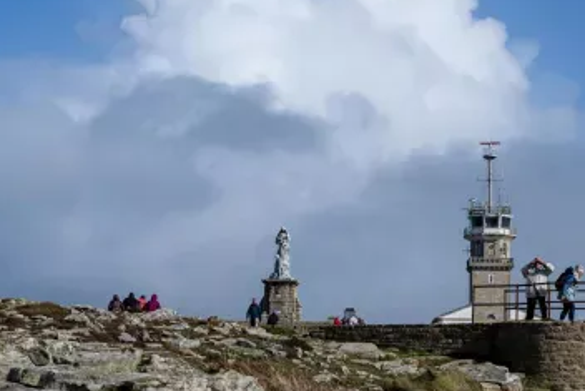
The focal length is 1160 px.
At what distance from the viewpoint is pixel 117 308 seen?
3770 cm

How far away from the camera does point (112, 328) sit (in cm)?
2645

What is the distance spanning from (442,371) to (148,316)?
360 inches

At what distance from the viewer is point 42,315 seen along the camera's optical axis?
28.4m

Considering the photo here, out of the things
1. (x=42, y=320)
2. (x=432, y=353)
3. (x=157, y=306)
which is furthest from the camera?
(x=157, y=306)

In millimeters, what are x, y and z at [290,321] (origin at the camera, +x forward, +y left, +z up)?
(44350, 88, -4816)

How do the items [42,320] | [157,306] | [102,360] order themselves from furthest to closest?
1. [157,306]
2. [42,320]
3. [102,360]

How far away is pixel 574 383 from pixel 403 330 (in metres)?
5.81

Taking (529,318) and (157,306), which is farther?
(157,306)

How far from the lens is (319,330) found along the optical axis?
3419 centimetres

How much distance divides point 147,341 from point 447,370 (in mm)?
7525

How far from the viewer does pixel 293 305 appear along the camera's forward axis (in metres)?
44.8

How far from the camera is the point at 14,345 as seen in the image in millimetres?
19904

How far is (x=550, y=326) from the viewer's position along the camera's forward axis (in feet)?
95.5

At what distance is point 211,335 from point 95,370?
1233cm

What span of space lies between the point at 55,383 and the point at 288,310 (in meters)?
31.5

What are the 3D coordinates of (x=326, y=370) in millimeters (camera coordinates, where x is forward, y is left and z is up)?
(24068, -709, -3613)

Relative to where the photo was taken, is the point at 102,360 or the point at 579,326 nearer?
the point at 102,360

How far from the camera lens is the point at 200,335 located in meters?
27.2

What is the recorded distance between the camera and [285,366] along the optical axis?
71.7ft

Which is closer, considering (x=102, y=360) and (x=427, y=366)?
(x=102, y=360)

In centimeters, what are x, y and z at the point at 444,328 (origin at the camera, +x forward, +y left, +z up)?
(3240, -426, -373)

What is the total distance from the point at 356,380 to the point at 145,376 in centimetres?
953
